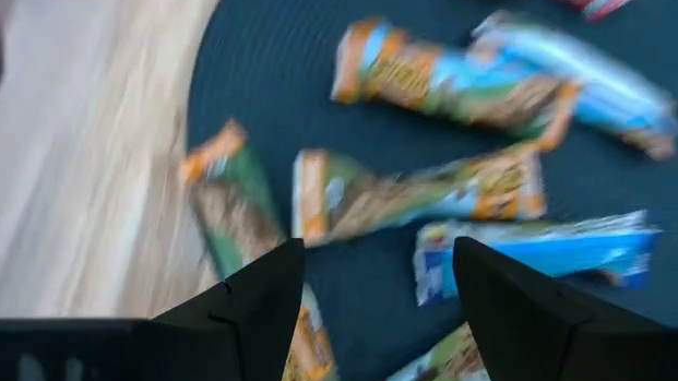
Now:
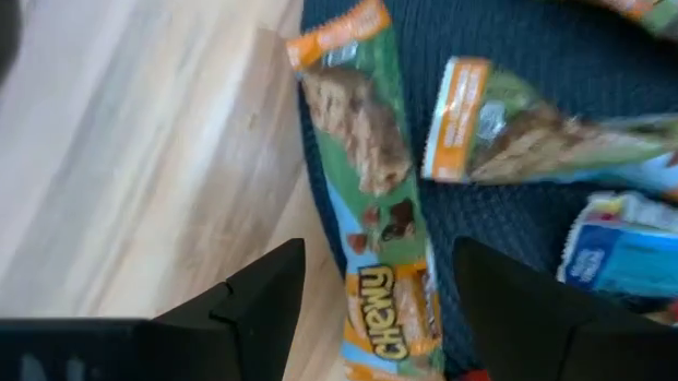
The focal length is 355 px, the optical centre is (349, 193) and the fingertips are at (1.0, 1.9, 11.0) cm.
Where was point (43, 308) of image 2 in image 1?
out of view
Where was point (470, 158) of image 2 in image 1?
[327, 221]
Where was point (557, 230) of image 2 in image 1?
[403, 262]
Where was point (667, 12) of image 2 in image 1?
[433, 101]
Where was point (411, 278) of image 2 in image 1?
[301, 320]
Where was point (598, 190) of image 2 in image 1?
[428, 222]
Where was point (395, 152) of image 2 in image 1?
[266, 229]
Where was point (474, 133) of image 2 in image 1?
[325, 203]
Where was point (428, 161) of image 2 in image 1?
[296, 229]
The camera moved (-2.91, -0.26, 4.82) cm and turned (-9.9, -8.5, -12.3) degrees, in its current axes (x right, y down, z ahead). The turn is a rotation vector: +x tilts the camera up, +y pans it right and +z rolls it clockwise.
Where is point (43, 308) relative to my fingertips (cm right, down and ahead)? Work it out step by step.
In image 1: out of view, so can't triangulate
Depth by eye ~ 14.1 cm
Right of the camera ~ -12.4 cm
Down from the camera ~ 4.7 cm
From the fingertips = (right, down, depth) - fingertips = (-12.4, 4.7, 14.1) - (1.0, 1.9, 11.0) = (-13.4, 2.8, 3.1) cm
If I closed now, would that point be between the fingertips? no
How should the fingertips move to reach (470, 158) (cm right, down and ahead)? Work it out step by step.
In image 1: (327, 221)
Lens distortion: small
Without the rotation = (327, 221) rotated by (9.9, 8.5, 12.3) degrees = (381, 160)
Disparity in x = 381 - 470 = -89 px
Pixels from centre = 381 - 349 = 32 px
Depth = (focal length * move right - pixels from centre * move ahead) / disparity = (355 * (-2.91) - 32 * 4.82) / (-89) = (-1033.05 - 154.24) / (-89) = -1187.29 / (-89) = 13.3 cm
Right of the camera = (x - centre x) * depth / focal length = (470 - 349) * 13.3 / 355 = 4.5 cm
Down from the camera = (y - centre y) * depth / focal length = (158 - 193) * 13.3 / 355 = -1.3 cm
From the fingertips = (right, down, depth) - fingertips = (4.5, -1.3, 13.3) - (1.0, 1.9, 11.0) = (3.5, -3.2, 2.3) cm
If I closed now, would that point be between the fingertips? no
